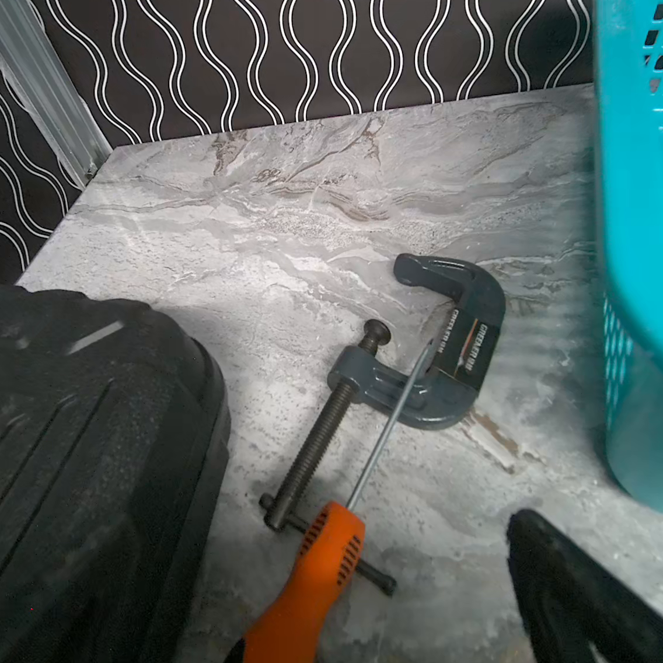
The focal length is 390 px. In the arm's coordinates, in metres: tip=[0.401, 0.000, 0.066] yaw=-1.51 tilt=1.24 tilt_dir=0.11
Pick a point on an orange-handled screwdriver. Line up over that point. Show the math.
Orange-handled screwdriver: at (271, 655)
Spot straight below the gripper: (341, 574)
Gap right in the image ~ -0.020 m
Gap up in the image ~ -0.018 m
Image right, in the arm's axes = (cos(yaw), sin(yaw)) = (cos(-1.51), sin(-1.51)) = (0.061, -0.998)
Image up, in the arm's axes = (-sin(yaw), cos(yaw)) = (0.998, 0.061)
Move = gap right * image right + gap up * image up = -0.020 * (0.061, -0.998) + (-0.018) * (0.998, 0.061) = (-0.019, 0.019) m
Target = tip + move = (0.401, 0.000) + (-0.019, 0.019) = (0.382, 0.019) m
Length of the move = sqrt((-0.019)**2 + 0.019**2) = 0.027 m
Lined up before moving (within 0.02 m)? 0.027 >= 0.02, so no
